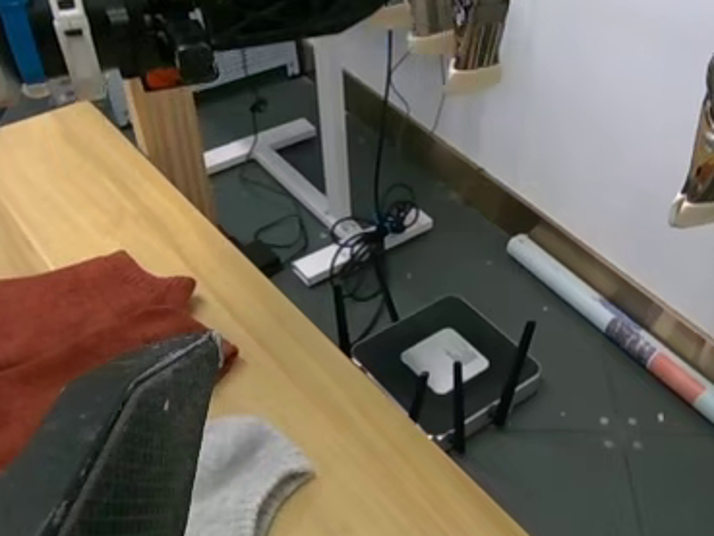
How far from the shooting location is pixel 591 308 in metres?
1.516

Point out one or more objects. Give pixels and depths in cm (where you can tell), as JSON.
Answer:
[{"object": "black router", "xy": [444, 366]}, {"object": "paper roll", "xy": [629, 339], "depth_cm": 144.9}]

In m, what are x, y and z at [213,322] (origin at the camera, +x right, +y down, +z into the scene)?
(-0.084, 0.033, 0.459)

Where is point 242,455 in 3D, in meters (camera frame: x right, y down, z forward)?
(-0.056, 0.093, 0.378)

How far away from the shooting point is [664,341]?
4.795 feet

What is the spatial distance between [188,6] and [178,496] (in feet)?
0.684

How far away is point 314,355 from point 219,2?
22.7 centimetres

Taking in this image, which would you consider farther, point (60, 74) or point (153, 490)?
point (60, 74)

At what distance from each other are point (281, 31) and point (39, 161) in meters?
0.407

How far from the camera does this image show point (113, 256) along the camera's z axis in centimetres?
49.9

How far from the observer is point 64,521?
0.065m

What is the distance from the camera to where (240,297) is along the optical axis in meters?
0.474

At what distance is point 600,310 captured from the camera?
150.5 cm

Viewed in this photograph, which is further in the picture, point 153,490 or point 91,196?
point 91,196

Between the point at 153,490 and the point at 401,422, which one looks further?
the point at 401,422

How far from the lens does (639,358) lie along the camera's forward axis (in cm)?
143.0

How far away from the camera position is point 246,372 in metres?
0.431

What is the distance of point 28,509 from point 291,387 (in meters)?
0.358
